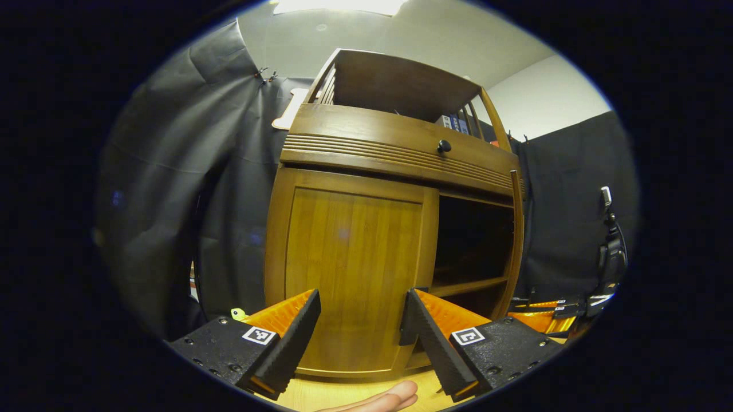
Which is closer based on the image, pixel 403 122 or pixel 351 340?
pixel 351 340

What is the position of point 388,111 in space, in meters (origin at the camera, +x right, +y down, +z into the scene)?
(0.112, -0.532, 0.766)

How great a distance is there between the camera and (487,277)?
0.376 metres

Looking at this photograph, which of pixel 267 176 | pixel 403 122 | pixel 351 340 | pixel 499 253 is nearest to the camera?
pixel 351 340

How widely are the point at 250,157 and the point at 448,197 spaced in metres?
0.721

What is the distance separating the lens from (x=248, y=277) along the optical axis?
543 millimetres

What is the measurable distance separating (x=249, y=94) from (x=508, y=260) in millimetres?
1241

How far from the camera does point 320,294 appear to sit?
0.235 meters

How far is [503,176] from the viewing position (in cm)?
32.9

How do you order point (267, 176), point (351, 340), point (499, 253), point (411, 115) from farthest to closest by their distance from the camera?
point (411, 115)
point (267, 176)
point (499, 253)
point (351, 340)

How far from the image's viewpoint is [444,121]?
60.2 cm

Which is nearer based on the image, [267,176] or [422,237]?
[422,237]

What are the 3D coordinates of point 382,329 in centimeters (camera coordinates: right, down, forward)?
(2.8, 22.8, 24.1)

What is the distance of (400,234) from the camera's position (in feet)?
0.888

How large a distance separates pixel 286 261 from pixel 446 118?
2.523 feet

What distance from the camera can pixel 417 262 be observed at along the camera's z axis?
10.54 inches

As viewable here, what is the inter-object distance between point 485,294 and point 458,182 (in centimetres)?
40.0

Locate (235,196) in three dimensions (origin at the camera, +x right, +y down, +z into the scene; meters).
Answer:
(-0.497, -0.054, 0.574)

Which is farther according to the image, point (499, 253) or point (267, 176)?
point (267, 176)

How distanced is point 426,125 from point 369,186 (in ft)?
0.661

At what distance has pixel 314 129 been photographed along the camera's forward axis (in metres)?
0.277

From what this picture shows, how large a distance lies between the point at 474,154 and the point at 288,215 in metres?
0.379

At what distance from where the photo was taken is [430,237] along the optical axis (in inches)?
10.98
